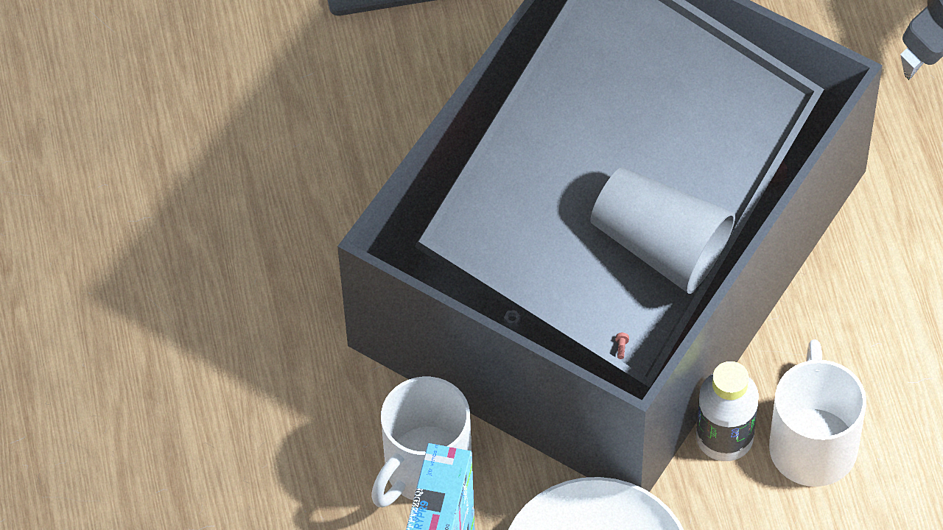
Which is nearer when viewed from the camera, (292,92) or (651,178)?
(651,178)

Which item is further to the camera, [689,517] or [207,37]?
[207,37]

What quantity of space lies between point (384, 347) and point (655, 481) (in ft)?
0.860

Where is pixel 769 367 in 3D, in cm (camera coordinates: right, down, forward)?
(26.1, 9.0, 287.9)

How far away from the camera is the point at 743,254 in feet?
8.993

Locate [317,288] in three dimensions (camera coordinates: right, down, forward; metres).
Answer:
(-0.138, 0.021, 2.929)

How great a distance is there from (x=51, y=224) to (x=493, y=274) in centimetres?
44.1

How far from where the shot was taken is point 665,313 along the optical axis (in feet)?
9.209

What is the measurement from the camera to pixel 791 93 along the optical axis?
2874 millimetres

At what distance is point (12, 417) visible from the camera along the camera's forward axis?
286.8 cm

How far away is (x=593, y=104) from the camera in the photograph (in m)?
2.835

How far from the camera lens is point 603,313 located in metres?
2.796

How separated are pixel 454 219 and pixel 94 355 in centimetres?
35.7

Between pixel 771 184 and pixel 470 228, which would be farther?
pixel 771 184

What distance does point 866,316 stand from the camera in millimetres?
2904

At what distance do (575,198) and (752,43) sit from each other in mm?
211

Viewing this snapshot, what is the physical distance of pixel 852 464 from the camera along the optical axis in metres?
2.822
